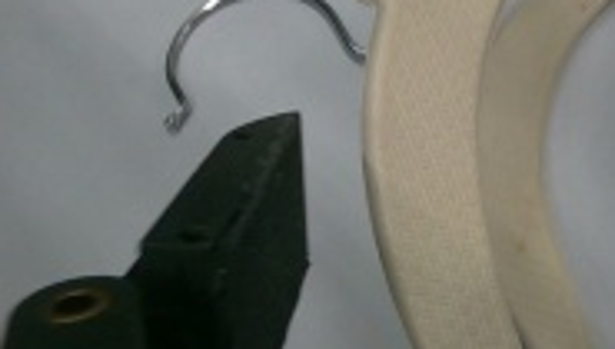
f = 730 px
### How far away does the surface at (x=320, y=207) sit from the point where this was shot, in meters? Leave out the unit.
0.166

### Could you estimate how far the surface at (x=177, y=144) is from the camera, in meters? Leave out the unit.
0.183

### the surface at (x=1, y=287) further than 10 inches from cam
Nope.

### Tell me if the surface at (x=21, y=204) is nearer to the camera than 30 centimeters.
Yep.

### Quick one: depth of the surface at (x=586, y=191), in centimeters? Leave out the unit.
15.4

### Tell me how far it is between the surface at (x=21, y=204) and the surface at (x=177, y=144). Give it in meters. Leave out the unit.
0.038

